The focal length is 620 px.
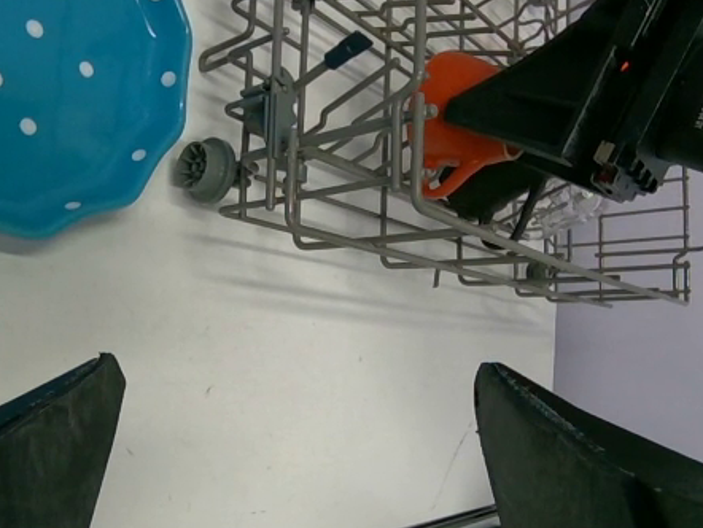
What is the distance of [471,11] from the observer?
1.874ft

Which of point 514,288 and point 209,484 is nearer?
point 209,484

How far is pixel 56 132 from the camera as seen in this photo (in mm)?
286

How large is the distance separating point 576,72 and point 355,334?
0.25m

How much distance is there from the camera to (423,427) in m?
0.55

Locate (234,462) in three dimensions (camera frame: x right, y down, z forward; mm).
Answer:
(-72, 122, 374)

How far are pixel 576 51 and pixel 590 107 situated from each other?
0.111 ft

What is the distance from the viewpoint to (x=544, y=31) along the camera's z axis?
2.426ft

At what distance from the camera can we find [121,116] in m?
0.31

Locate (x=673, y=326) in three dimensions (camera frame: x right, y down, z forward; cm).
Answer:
(38.4, 7.6, 75.5)

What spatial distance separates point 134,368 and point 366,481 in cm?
23.0

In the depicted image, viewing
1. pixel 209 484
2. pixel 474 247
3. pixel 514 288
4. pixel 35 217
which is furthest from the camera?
pixel 514 288

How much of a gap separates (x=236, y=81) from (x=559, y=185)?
0.933ft

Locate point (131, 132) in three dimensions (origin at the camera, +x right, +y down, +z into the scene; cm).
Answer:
(-11.2, -6.6, 31.4)

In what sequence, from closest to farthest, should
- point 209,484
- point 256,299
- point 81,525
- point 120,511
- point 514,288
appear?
point 81,525 < point 120,511 < point 209,484 < point 256,299 < point 514,288

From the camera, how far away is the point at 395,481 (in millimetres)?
509

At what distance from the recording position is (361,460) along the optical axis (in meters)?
0.47

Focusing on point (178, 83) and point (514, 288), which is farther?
point (514, 288)

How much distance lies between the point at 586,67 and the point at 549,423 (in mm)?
241

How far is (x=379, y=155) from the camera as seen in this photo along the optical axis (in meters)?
0.51

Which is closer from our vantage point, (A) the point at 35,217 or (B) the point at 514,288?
(A) the point at 35,217

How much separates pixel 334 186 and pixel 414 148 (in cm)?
21.0

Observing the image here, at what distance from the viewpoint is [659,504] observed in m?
0.07
